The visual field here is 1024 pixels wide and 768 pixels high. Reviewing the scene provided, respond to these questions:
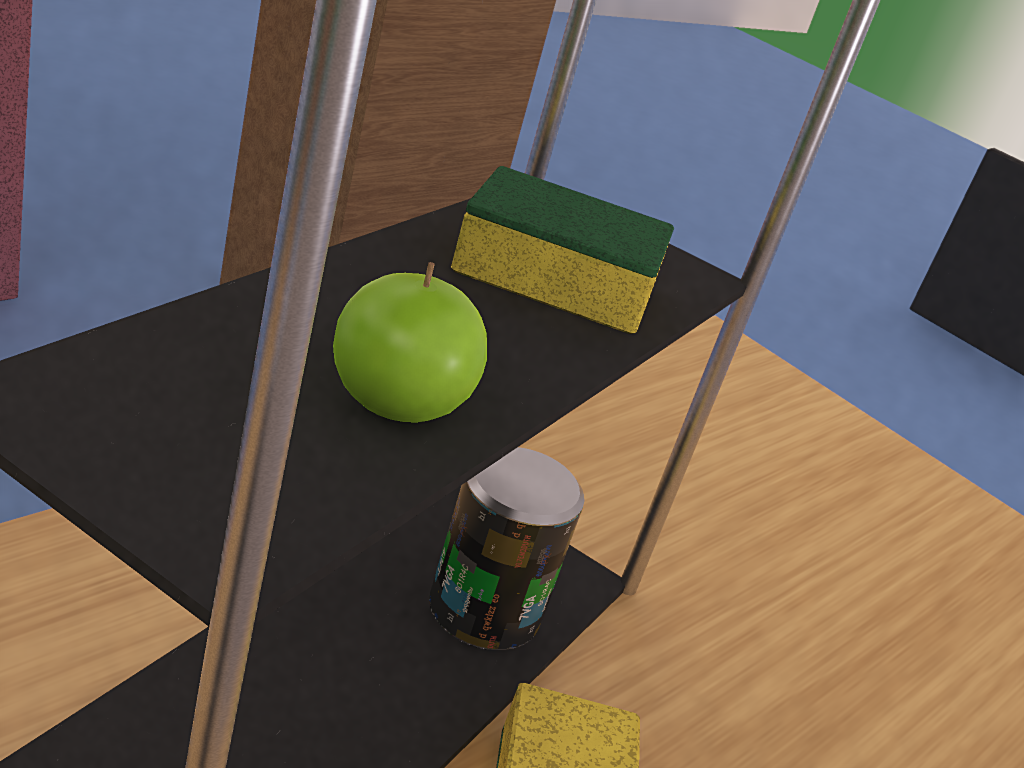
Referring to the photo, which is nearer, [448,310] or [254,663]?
[448,310]

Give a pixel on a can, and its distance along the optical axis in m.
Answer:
(505, 550), 0.701 m

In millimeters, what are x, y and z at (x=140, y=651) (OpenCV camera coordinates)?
(-213, 153, 682)

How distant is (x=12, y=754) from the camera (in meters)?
0.598

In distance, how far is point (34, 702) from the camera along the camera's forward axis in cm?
63.5

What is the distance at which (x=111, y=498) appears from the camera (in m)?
0.413

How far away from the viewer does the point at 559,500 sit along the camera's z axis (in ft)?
2.327

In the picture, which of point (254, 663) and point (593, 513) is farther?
point (593, 513)

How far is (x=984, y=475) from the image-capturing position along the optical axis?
2406 mm

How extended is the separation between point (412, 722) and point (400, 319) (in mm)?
309

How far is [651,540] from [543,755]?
0.688ft

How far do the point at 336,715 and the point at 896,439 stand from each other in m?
0.669

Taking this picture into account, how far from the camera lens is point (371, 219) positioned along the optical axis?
180.2 cm

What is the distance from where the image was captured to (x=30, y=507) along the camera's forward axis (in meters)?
1.629

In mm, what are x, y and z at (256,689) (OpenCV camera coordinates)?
(-144, 172, 673)

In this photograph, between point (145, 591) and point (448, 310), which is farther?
point (145, 591)

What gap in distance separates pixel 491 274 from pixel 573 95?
3.359 metres

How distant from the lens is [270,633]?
711 millimetres
